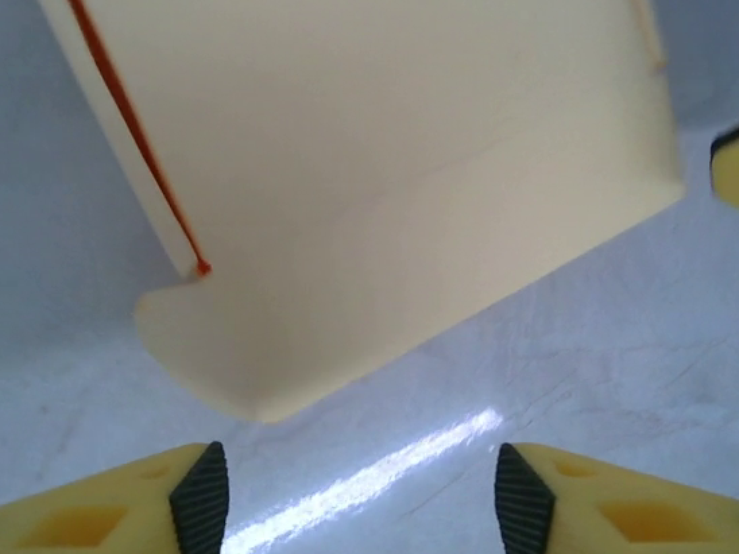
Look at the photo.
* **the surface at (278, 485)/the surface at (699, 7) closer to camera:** The surface at (278, 485)
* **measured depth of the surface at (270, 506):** 16.5 centimetres
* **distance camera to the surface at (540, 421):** 19.8 centimetres
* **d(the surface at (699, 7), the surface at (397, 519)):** 23.4 centimetres
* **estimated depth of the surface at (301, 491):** 16.8 centimetres
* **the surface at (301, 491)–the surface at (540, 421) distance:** 9.1 centimetres
